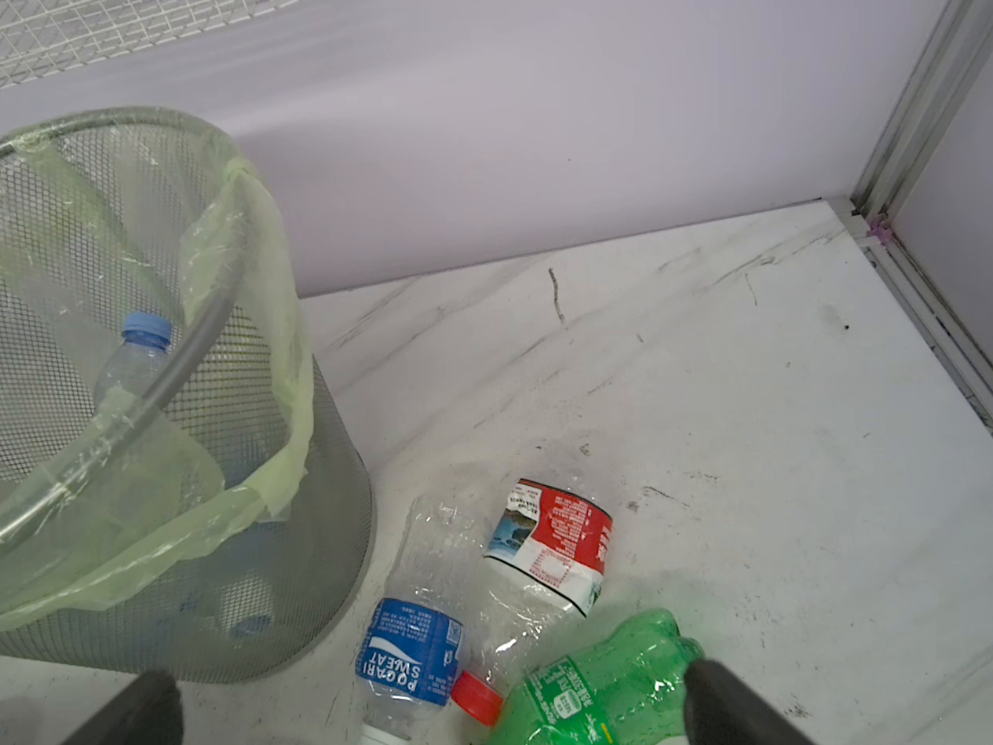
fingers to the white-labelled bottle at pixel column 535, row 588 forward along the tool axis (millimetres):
199
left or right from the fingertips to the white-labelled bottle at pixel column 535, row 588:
right
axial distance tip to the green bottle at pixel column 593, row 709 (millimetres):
127
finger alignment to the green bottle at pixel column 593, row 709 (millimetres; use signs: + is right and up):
+92, -189
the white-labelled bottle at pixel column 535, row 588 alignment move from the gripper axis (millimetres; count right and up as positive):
+72, -178
